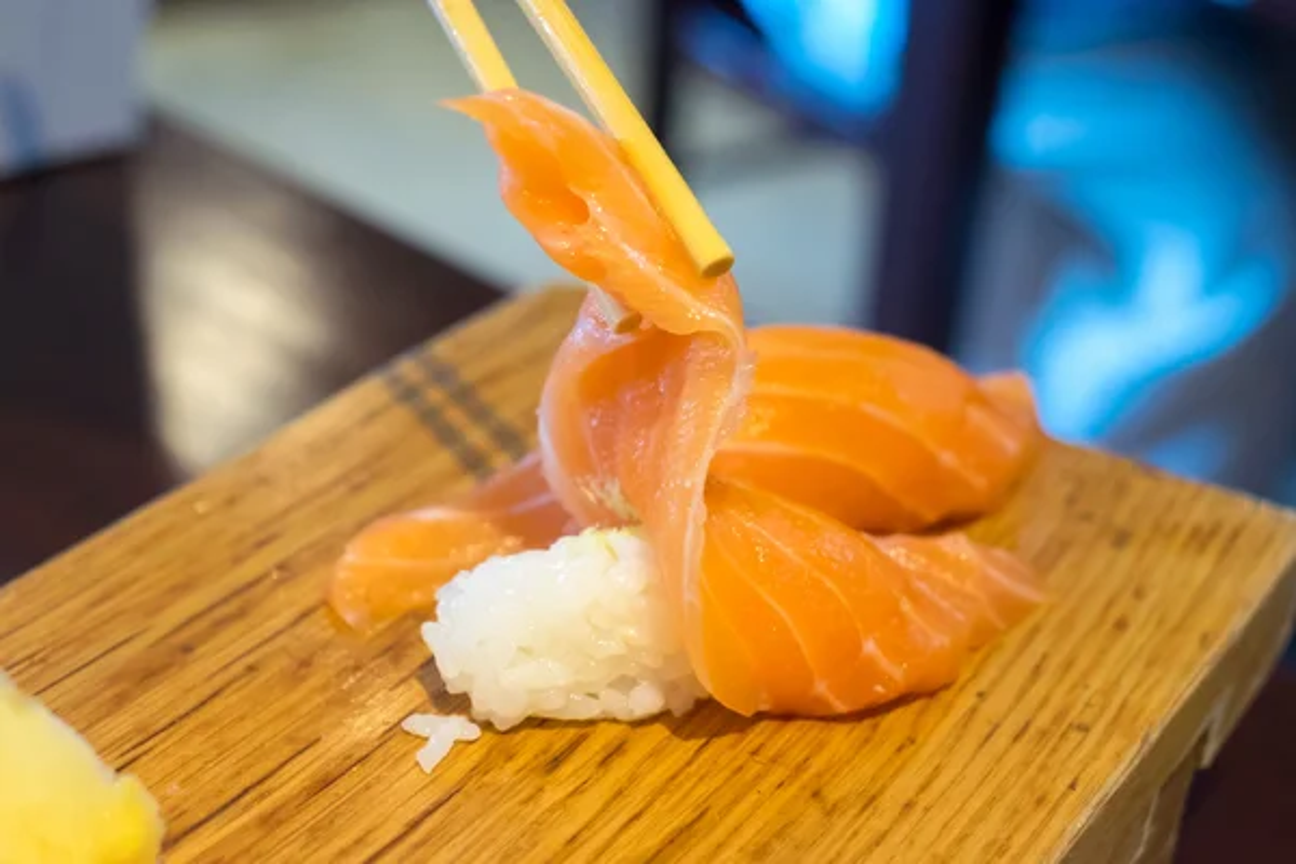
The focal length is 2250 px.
the white rice ball seen at column 564, row 633 span across (cm)	3
the white rice ball seen at column 564, row 633 distance from lens (cm)	37
